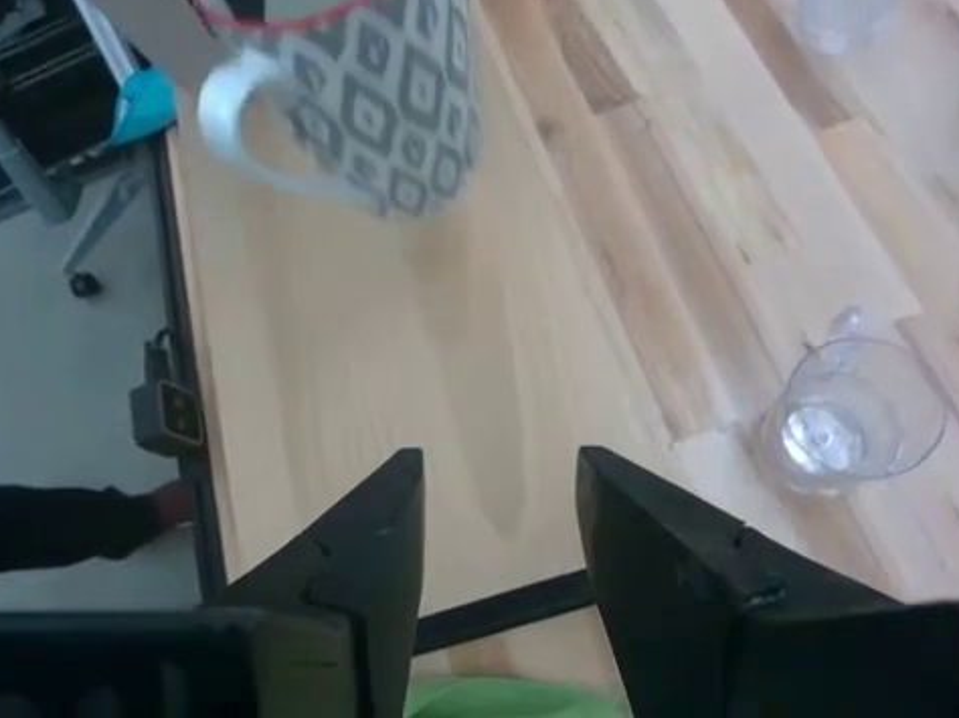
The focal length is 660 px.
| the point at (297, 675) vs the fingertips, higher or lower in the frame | Lower |
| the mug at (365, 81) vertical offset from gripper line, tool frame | Up: 65 millimetres |
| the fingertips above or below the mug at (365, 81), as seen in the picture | Below |
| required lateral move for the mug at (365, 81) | Left |
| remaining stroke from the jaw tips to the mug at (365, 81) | 130 millimetres |
